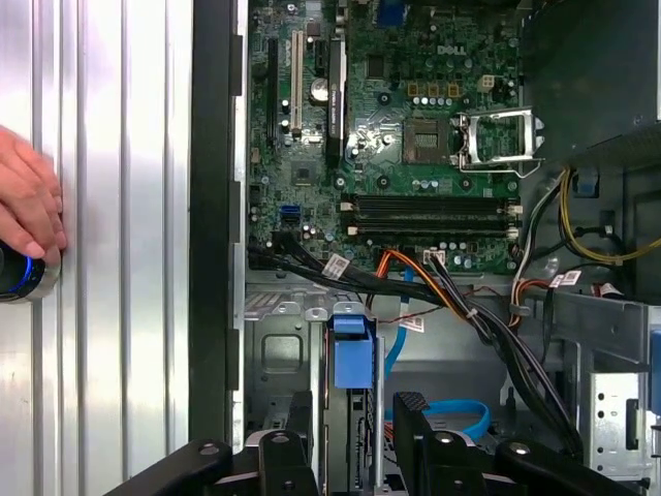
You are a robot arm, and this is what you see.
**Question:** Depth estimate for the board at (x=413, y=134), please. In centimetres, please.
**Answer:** 36.6cm

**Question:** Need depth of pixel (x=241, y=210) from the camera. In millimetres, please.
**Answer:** 212mm

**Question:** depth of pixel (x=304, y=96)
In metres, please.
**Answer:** 0.361m

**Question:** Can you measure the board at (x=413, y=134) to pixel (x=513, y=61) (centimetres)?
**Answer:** 11.7cm

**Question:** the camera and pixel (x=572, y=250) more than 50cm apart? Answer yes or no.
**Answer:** no

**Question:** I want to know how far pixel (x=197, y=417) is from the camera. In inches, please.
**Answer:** 8.1in

